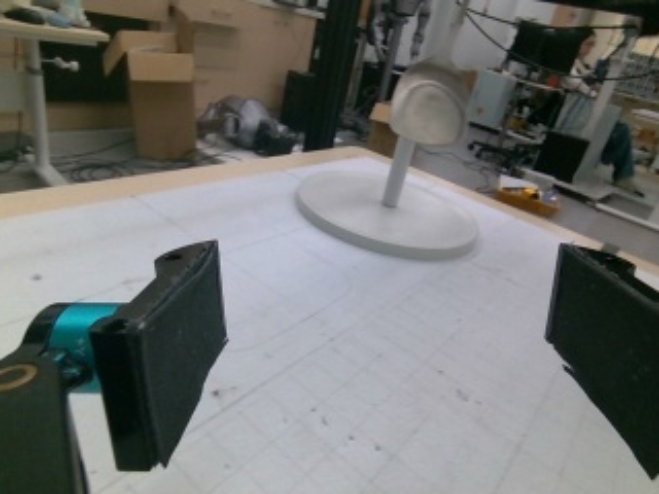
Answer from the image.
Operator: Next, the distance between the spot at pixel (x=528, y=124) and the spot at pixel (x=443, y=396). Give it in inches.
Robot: 170 inches
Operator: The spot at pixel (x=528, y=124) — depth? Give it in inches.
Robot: 159 inches
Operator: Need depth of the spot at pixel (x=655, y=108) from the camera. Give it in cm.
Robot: 341 centimetres
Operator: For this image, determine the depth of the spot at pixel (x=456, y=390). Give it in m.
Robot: 0.28 metres
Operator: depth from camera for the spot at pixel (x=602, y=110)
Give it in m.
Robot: 3.30 metres
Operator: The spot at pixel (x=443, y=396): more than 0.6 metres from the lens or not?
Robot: No
